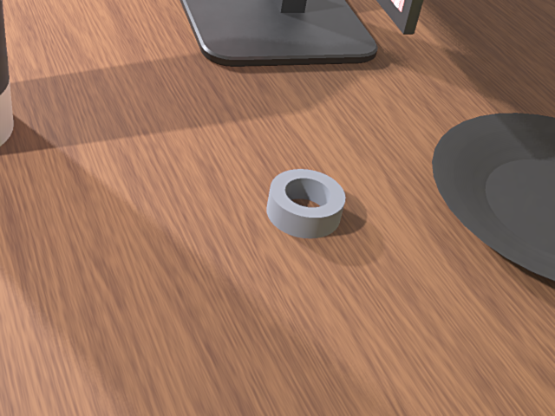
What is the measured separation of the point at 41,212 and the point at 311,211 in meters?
0.18

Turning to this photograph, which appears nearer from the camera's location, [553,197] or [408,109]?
[553,197]

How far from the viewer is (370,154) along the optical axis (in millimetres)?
622

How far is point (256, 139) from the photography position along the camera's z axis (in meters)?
0.62

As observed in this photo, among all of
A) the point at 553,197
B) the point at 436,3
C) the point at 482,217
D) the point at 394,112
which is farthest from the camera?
the point at 436,3

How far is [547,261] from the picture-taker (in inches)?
21.09

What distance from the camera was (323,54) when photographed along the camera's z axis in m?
0.72

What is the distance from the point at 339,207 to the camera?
0.54 m

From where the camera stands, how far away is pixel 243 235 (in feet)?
1.74

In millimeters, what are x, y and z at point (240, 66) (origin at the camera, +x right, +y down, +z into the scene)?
(-33, -125, 697)

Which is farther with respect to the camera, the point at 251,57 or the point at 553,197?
the point at 251,57

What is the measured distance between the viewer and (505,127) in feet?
2.14

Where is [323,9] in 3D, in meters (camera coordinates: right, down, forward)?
(0.045, -0.199, 0.787)

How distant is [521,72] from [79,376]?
1.743ft

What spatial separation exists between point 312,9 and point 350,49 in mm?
80

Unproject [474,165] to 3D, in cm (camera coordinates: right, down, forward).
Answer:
(15.4, -3.4, 61.5)

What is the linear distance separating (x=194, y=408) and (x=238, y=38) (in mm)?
395

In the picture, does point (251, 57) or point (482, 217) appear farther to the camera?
point (251, 57)

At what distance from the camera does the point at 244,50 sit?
70.0 centimetres

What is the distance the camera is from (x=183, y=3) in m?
0.76

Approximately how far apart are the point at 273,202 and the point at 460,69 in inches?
12.12

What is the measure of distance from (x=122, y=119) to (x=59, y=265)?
16.5 cm

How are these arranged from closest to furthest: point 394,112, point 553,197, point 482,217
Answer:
point 482,217, point 553,197, point 394,112
